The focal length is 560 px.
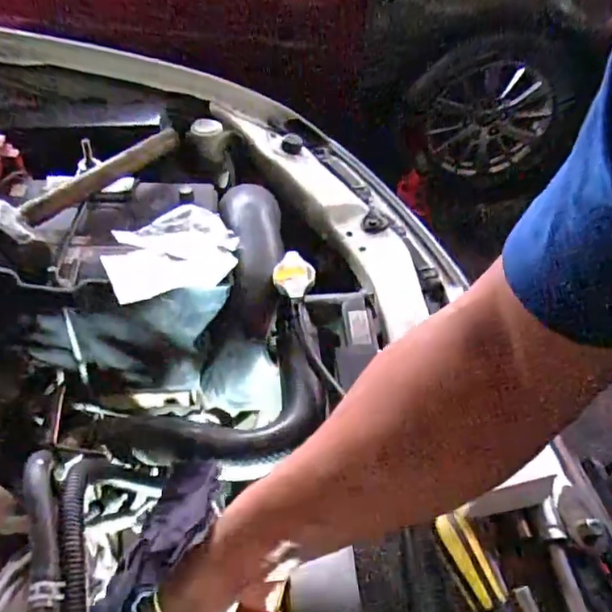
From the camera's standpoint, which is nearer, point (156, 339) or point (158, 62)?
point (156, 339)

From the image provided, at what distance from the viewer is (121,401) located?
735 mm

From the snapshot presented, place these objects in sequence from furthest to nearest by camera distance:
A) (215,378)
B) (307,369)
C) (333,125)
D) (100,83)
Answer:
(333,125) > (100,83) > (215,378) > (307,369)

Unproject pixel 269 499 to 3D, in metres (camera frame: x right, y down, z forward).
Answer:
(-0.024, 0.129, 0.378)

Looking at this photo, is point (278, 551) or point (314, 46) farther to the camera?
point (314, 46)

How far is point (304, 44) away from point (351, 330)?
1.303ft

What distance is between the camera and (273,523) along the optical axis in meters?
0.379

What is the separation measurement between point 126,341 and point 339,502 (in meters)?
0.347

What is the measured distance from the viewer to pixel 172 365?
675mm

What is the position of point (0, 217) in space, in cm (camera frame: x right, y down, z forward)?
(-30.3, -8.8, 55.4)

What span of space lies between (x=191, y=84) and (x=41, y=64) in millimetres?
206

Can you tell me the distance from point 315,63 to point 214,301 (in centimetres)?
39.5

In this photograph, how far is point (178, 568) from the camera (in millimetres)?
373

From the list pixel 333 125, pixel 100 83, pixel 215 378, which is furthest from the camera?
pixel 333 125

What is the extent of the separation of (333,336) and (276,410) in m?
0.105

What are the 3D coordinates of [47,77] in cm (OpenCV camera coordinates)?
(-36.2, -32.0, 78.1)

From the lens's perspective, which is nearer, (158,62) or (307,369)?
(307,369)

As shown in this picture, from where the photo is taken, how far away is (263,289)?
635 mm

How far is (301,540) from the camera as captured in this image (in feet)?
1.252

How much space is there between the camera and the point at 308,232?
2.309 ft

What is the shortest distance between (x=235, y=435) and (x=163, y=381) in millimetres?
229

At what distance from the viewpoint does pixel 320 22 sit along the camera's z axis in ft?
2.226

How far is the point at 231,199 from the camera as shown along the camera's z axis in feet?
2.285
